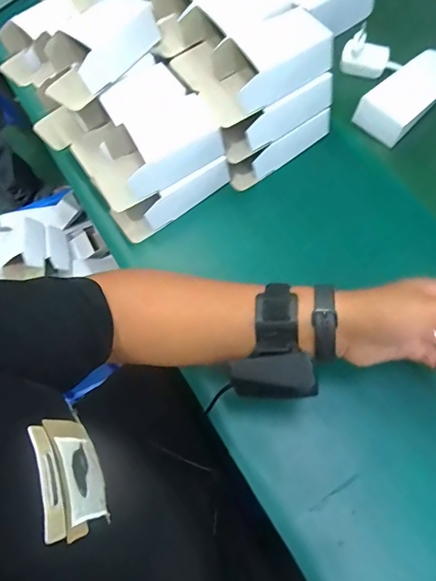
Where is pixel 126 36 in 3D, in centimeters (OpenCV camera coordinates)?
(-10.8, -30.0, 48.8)

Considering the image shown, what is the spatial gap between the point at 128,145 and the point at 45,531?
0.40m

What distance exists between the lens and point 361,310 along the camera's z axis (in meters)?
0.34

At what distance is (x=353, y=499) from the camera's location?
394mm

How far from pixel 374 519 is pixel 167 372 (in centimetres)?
25.3

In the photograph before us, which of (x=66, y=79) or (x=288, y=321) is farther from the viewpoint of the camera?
(x=66, y=79)

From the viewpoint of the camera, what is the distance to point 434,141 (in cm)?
61.8

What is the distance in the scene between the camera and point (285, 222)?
0.65 meters

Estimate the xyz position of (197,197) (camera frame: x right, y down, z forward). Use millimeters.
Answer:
(-24, -113, 512)

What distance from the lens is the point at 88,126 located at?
0.51 meters

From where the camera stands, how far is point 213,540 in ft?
1.61

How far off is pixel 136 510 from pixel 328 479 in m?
0.18

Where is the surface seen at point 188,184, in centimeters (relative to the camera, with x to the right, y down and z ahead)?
(-3.4, -12.3, 48.6)

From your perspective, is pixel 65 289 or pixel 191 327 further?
pixel 191 327

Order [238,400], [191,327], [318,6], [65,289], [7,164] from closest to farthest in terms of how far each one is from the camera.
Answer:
[65,289], [191,327], [238,400], [318,6], [7,164]

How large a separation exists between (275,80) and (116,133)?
0.18 meters

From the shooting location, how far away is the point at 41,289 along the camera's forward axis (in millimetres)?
328

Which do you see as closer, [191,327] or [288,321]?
[288,321]

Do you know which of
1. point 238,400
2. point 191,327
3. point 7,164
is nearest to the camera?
point 191,327

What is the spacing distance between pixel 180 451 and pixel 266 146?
1.236ft

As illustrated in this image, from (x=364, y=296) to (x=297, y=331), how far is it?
6.1 centimetres

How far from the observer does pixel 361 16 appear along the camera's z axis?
63.8 centimetres

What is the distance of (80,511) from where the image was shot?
25.6 centimetres
